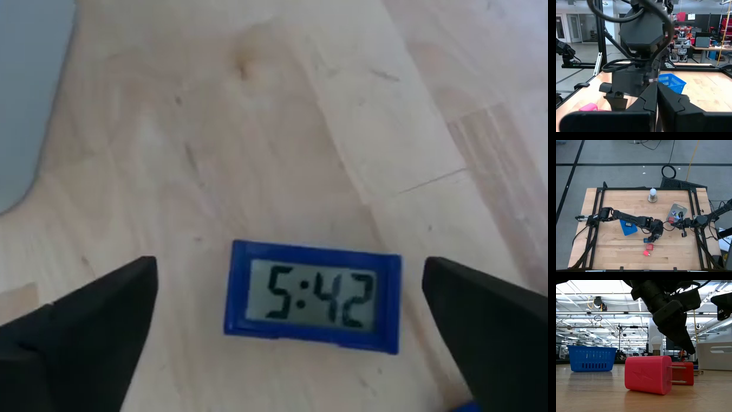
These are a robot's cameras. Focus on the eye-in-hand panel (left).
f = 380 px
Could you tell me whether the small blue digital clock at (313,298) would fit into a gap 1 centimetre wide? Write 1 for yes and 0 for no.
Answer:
0
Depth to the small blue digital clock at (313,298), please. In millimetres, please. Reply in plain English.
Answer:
The estimated depth of the small blue digital clock at (313,298) from the camera is 140 millimetres.
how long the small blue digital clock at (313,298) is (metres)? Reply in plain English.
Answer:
The object referred to as the small blue digital clock at (313,298) is roughly 0.062 metres long.
